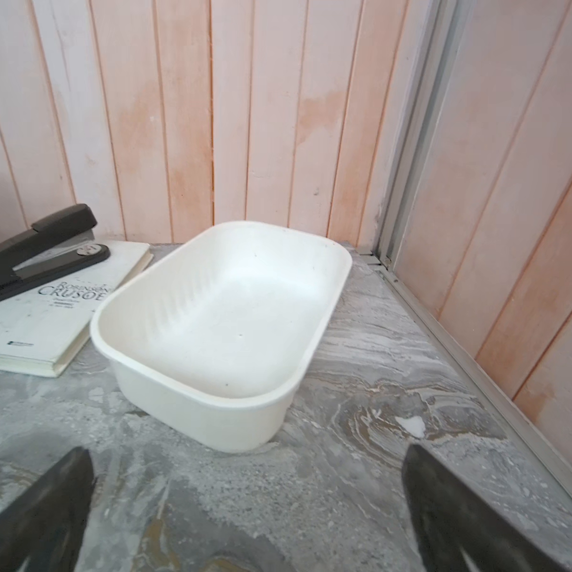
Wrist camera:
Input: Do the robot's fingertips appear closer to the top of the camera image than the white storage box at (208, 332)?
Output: No.
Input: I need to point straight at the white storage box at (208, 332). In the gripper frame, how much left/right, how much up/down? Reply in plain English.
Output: To center the white storage box at (208, 332) on the tool axis, the gripper moves 47 mm to the left and 107 mm down.
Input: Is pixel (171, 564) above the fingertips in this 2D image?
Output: No.
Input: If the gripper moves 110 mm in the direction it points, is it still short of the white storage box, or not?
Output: Yes.
